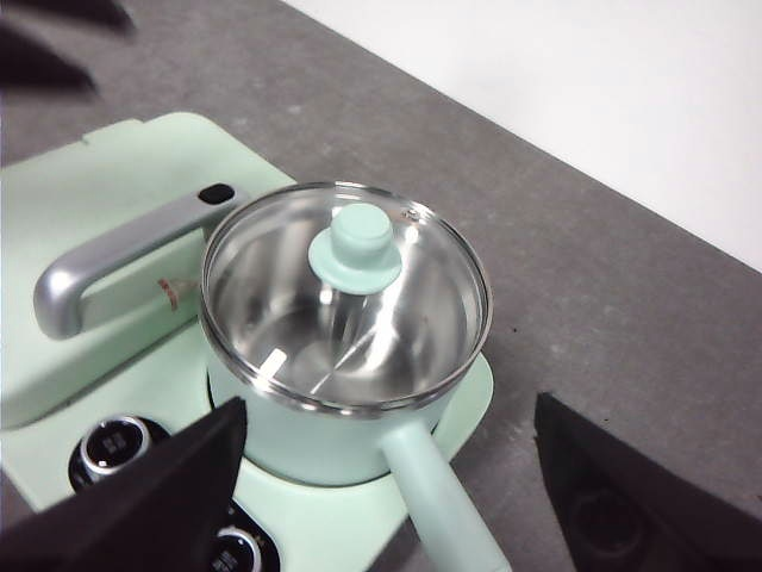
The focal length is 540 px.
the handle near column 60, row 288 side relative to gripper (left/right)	Left
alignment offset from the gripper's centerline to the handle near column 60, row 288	Left: 174 mm, then down: 33 mm
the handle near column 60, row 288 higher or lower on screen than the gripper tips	Higher
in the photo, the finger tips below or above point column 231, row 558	Above
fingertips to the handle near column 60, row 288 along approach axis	160 mm
